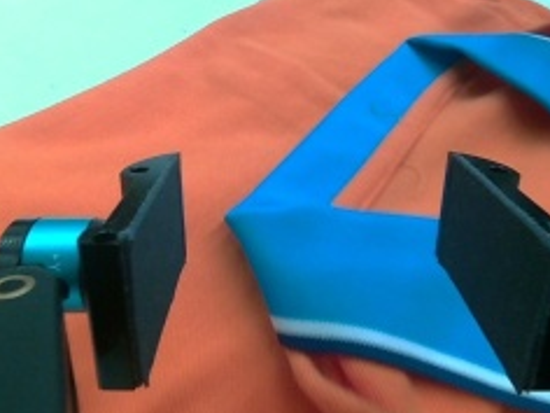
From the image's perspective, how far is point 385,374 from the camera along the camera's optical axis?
0.13 metres

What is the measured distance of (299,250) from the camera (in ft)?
0.49

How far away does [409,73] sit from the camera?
23.0cm

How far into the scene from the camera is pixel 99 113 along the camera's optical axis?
0.20 m

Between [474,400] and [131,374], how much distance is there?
9.2 cm

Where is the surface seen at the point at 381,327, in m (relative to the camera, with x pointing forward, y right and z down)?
(0.133, 0.027, 0.031)

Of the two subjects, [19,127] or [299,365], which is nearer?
[299,365]

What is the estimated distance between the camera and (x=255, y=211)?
0.16 meters

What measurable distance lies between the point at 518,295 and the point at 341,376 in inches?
2.64

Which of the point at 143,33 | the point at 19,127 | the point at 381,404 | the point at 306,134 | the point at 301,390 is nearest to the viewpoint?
the point at 381,404

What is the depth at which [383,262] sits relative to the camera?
5.65 inches

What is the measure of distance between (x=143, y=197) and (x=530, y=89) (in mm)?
180

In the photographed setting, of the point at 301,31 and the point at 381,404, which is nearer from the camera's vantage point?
the point at 381,404

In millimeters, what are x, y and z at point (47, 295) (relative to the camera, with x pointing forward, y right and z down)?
(65, -29, 11)

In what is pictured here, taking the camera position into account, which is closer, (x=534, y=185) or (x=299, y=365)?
(x=299, y=365)

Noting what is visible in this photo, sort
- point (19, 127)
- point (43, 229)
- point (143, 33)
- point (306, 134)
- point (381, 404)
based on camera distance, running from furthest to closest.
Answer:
1. point (143, 33)
2. point (306, 134)
3. point (19, 127)
4. point (381, 404)
5. point (43, 229)

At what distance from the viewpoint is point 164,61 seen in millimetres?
232

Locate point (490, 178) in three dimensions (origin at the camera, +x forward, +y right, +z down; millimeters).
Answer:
(92, 39, -5)

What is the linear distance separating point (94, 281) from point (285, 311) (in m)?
0.08

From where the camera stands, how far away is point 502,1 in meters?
0.31

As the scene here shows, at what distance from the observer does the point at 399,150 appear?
0.648 feet

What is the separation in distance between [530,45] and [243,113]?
0.13 meters
